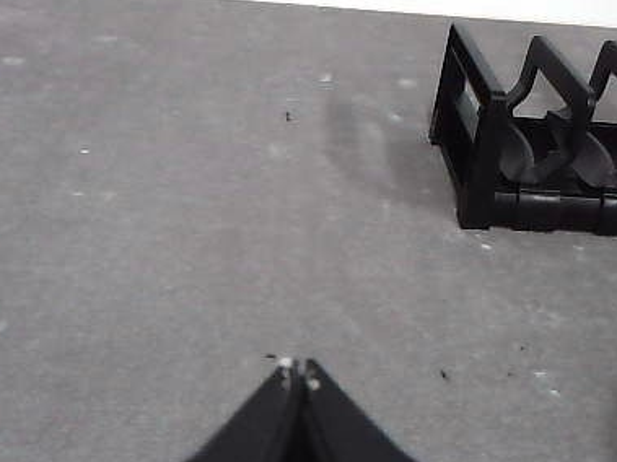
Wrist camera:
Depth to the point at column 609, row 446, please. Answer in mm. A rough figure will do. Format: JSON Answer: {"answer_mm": 284}
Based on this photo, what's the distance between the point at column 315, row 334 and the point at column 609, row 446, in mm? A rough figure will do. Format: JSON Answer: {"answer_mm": 124}
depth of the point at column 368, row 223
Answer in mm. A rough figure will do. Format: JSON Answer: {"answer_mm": 403}
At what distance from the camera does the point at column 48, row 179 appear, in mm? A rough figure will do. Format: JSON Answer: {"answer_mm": 411}
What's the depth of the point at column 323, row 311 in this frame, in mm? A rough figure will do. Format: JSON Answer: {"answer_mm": 335}
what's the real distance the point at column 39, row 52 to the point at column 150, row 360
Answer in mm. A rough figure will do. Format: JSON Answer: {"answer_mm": 365}
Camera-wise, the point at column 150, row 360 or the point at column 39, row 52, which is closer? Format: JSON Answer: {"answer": "point at column 150, row 360"}
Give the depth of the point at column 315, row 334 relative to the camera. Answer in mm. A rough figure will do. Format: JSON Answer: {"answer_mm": 322}
